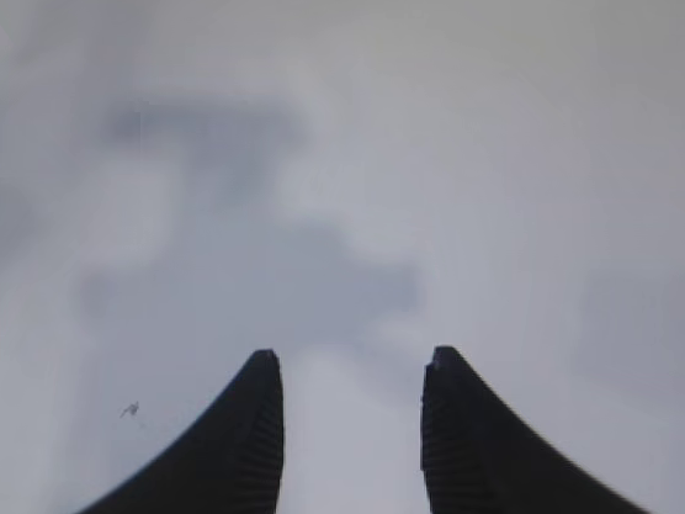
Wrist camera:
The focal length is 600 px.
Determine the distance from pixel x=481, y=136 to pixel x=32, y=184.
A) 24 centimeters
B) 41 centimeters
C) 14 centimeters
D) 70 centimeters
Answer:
A) 24 centimeters
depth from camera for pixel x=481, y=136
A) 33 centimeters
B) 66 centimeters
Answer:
A) 33 centimeters
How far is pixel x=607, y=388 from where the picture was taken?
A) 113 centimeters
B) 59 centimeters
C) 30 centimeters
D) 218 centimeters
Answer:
C) 30 centimeters
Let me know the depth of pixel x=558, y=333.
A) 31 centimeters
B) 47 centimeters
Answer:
A) 31 centimeters
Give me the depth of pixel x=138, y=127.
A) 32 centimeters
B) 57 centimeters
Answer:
A) 32 centimeters
